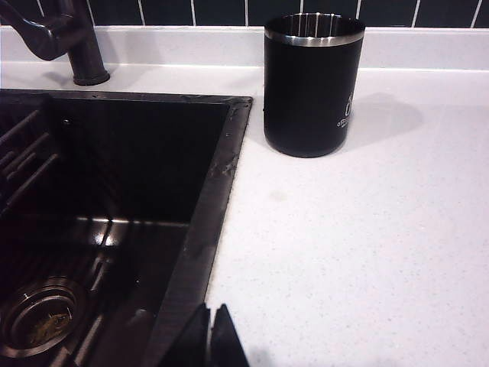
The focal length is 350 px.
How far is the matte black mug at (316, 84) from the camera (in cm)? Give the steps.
Actual size ≈ 8.0 cm
Opposite edges: (264, 84), (355, 85)
Apparent size = √((355 - 264)² + (85 - 84)²) = 91 px
Depth = focal length × actual size / apparent size = 350 × 8.0 / 91 = 30.8 cm
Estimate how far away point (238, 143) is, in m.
0.351
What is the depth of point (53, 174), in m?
0.497
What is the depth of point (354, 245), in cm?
24.6
